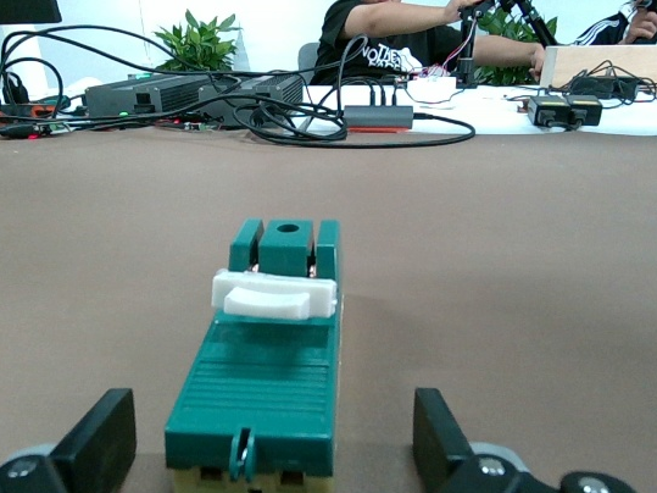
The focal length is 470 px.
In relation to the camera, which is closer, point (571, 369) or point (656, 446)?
point (656, 446)

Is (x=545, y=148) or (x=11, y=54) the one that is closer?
(x=545, y=148)

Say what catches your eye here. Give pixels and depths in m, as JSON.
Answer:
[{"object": "load switch", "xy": [263, 378], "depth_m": 0.137}]

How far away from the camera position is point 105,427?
5.01 inches

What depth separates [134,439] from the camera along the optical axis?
0.488 ft

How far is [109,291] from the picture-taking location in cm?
24.6

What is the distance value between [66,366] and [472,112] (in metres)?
0.78

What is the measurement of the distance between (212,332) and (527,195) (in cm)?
30.6

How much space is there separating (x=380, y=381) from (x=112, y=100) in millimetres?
667

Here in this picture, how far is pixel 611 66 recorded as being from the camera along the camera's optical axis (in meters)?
0.97

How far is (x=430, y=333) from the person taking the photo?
0.21m

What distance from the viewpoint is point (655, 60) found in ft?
3.54

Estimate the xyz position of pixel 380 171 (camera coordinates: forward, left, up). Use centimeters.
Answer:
(44.7, -4.9, 7.1)

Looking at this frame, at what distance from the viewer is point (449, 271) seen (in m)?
0.26

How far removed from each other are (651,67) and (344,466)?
1.27m

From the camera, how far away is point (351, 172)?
1.457 ft

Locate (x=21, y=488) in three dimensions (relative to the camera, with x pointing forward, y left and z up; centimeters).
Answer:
(9.7, 6.4, -5.1)

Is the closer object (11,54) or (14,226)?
(14,226)
